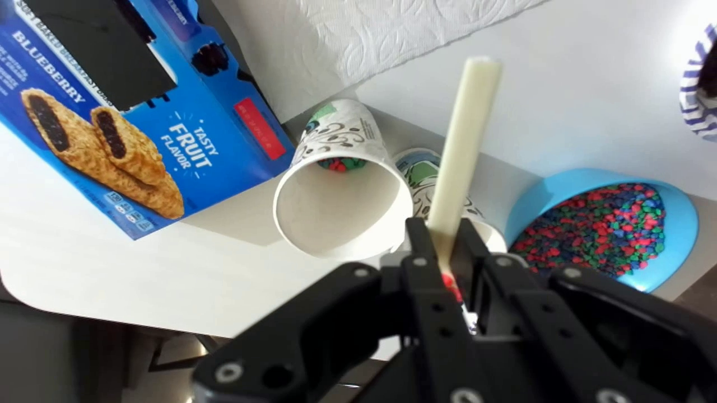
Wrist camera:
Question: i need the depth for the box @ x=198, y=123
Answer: roughly 0.294 metres

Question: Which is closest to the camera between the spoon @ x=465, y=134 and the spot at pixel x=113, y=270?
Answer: the spoon @ x=465, y=134

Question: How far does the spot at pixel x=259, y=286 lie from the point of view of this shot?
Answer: roughly 0.460 metres

